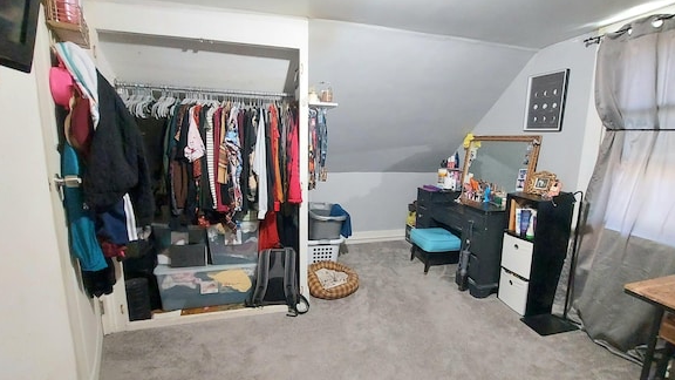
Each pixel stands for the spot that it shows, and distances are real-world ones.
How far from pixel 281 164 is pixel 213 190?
0.49 meters

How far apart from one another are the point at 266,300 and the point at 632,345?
242cm

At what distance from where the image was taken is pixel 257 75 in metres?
2.41

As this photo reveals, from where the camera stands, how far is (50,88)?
4.46 ft

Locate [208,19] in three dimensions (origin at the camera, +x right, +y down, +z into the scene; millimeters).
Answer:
(-800, -1055, 1979)

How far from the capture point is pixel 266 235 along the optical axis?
2.50m

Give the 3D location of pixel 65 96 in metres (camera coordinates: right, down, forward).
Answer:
(-1.17, -0.40, 1.39)

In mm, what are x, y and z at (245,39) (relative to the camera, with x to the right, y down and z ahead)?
(-589, -967, 2041)

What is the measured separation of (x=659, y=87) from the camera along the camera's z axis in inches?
69.7

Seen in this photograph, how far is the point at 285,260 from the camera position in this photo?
2386 millimetres

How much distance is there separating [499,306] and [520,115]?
1.73 metres

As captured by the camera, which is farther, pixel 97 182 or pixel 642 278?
pixel 642 278

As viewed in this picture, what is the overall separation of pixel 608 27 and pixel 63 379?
3.49 metres

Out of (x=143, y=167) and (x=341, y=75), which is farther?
(x=341, y=75)

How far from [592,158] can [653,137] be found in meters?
0.40

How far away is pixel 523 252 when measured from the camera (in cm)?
228

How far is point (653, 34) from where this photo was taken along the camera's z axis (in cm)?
179

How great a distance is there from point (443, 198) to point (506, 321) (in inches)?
57.0

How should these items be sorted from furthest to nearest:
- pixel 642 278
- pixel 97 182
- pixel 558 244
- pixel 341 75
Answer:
pixel 341 75 > pixel 558 244 > pixel 642 278 > pixel 97 182

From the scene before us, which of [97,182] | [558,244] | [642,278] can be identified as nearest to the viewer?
[97,182]

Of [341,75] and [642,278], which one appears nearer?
[642,278]

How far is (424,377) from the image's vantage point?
1707 mm

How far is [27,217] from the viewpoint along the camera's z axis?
1.00m
